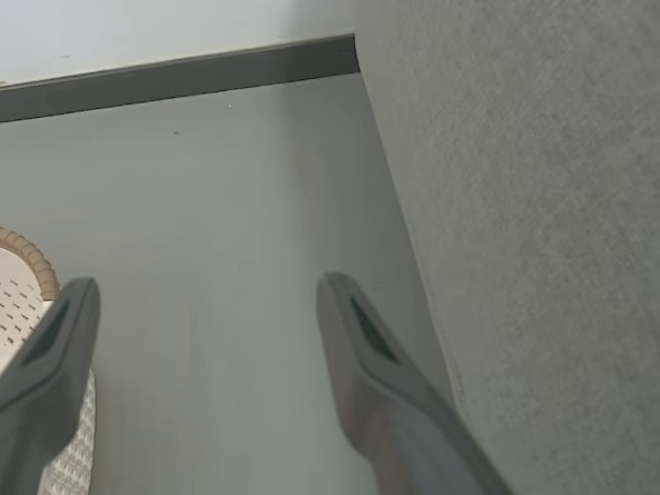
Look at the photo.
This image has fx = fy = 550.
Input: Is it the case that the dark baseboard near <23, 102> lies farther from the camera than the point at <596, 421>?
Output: Yes
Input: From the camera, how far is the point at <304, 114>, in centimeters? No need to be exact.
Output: 54 centimeters
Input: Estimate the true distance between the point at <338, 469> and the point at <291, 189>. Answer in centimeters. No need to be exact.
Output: 23 centimeters
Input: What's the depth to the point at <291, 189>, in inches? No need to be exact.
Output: 19 inches
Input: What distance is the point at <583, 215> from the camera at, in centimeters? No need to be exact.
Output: 18 centimeters
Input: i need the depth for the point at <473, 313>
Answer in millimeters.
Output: 248 millimeters
